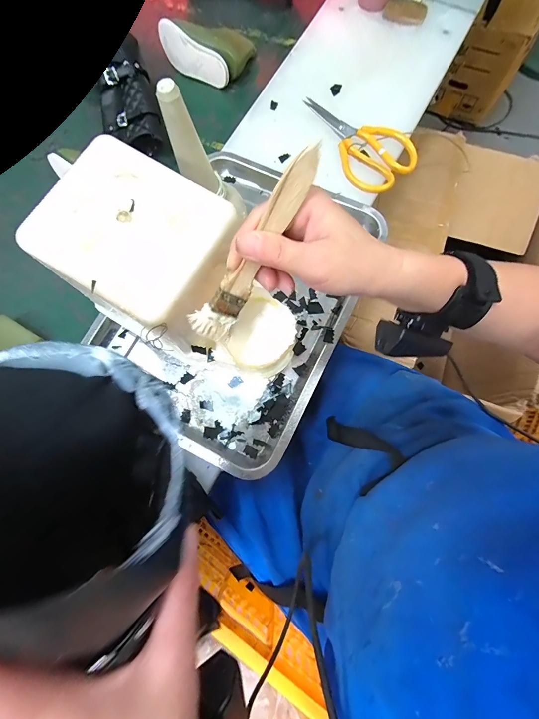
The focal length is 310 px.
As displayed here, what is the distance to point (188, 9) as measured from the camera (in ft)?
2.062

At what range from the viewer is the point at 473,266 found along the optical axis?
0.233m

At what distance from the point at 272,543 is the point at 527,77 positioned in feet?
7.346

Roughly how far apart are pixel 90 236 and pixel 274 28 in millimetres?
649

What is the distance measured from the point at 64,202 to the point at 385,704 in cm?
38.8

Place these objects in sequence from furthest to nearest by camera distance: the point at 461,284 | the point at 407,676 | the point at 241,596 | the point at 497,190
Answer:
the point at 497,190, the point at 241,596, the point at 461,284, the point at 407,676

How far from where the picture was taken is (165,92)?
268 mm

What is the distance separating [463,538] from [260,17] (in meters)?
0.869

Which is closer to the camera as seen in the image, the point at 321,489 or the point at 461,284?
the point at 461,284

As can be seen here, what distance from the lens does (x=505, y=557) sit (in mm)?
146

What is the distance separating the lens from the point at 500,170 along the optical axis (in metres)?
0.606

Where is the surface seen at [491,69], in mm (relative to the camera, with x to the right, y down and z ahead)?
(857, -1123, 1214)

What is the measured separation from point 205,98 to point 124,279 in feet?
1.697

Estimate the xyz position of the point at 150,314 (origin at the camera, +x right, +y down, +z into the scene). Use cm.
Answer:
(-9.6, -3.6, 25.2)

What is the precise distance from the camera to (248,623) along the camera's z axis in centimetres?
50.7

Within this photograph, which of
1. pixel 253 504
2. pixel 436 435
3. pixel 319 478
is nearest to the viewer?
pixel 436 435

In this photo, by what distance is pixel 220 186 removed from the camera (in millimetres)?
378

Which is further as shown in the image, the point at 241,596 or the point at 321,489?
the point at 241,596

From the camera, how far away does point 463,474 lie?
218 millimetres

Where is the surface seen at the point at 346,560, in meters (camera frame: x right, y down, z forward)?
(0.061, 0.159, 0.248)

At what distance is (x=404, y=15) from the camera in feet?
1.709

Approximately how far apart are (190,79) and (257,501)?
2.411 feet

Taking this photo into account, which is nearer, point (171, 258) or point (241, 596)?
point (171, 258)
